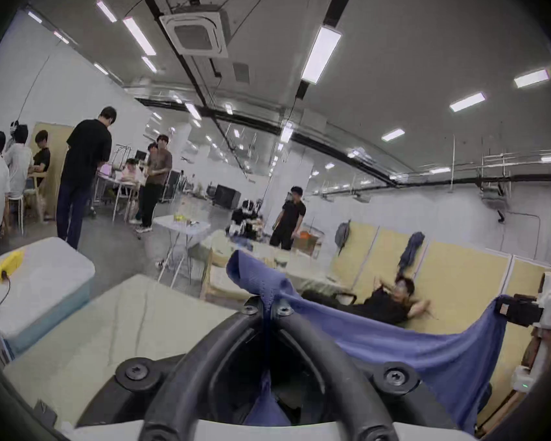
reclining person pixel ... (x=392, y=300)
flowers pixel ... no flowers in this image
